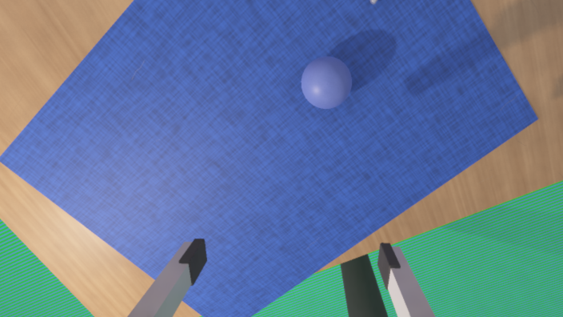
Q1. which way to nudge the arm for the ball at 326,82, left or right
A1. Right, as far as I can tell.

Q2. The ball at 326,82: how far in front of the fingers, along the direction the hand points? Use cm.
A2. Still 8cm.

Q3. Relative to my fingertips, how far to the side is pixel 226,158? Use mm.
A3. Roughly 76mm left.

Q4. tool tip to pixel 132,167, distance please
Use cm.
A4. 21cm away.

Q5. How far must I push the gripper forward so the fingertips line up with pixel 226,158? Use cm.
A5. 12cm along the approach axis.

